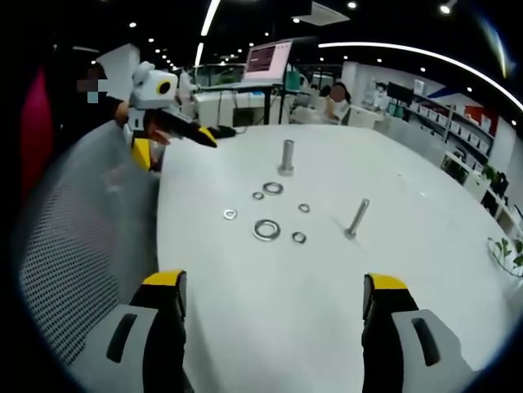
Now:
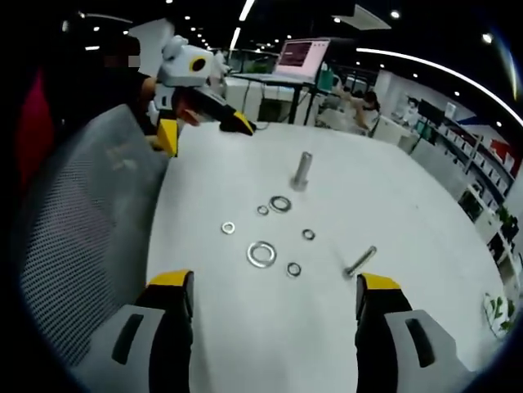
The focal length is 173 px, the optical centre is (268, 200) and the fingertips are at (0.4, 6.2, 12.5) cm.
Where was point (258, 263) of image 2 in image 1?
[264, 238]
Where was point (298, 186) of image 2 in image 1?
[286, 172]
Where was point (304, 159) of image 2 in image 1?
[287, 147]
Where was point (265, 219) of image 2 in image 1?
[262, 201]
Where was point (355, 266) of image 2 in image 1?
[353, 224]
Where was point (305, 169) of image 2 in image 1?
[289, 157]
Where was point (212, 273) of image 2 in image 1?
[224, 253]
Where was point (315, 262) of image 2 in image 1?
[317, 229]
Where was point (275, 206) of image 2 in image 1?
[269, 191]
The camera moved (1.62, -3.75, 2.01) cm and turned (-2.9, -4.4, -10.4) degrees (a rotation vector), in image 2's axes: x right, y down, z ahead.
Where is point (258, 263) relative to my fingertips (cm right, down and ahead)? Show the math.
Match in image 1: (264, 238)
Lens distortion: too large to triangulate
Estimated depth ≈ 19.2 cm
Right of the camera ≈ -1.2 cm
Down from the camera ≈ 7.4 cm
From the fingertips = (right, down, depth) − fingertips = (-1.2, 7.4, 19.2) − (0.4, 6.2, 12.5) = (-1.6, 1.2, 6.7) cm
Between the fingers? no
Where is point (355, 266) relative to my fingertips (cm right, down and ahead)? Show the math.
Match in image 1: (353, 224)
Lens distortion: too large to triangulate
Estimated depth ≈ 17.9 cm
Right of the camera ≈ 10.5 cm
Down from the camera ≈ 8.0 cm
From the fingertips = (right, down, depth) − fingertips = (10.5, 8.0, 17.9) − (0.4, 6.2, 12.5) = (10.1, 1.8, 5.4) cm
Between the fingers? no
